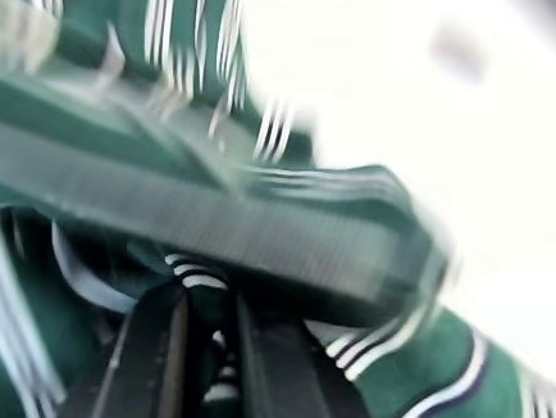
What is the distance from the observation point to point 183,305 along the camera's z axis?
7.4cm

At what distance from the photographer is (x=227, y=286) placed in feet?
0.265

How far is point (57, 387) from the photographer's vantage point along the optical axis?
0.238 ft

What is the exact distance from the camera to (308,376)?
0.062m

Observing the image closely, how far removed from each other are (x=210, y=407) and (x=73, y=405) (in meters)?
0.028

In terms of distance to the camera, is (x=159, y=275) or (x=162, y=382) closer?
(x=162, y=382)

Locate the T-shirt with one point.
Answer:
(203,214)

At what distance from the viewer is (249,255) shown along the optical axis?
80 mm

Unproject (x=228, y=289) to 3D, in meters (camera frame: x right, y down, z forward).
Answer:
(-0.010, 0.017, 0.081)

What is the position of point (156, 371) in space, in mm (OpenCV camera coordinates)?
(-19, 26, 59)

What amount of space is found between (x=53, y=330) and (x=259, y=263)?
0.152ft

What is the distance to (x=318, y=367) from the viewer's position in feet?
0.218

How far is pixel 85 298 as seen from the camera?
0.082 metres

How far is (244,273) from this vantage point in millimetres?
80

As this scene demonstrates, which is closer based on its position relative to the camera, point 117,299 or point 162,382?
point 162,382
